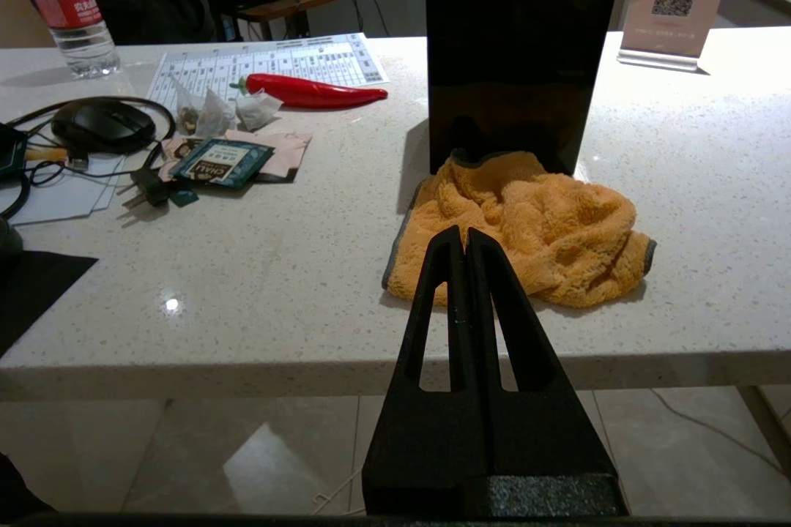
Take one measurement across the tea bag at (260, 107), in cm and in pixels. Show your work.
Actual size ≈ 4.9 cm
Edge pixels: (239, 118), (277, 99)
Size in the image = √((277 − 239)² + (118 − 99)²) = 42 px
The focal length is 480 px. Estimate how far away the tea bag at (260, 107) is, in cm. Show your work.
Distance = focal length × actual size / size in the image = 480 × 4.9 / 42 = 56.0 cm
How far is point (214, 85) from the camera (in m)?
0.624
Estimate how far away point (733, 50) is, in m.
0.665
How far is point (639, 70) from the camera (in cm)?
62.6
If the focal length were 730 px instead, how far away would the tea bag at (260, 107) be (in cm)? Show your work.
Distance = focal length × actual size / size in the image = 730 × 4.9 / 42 = 85.2 cm
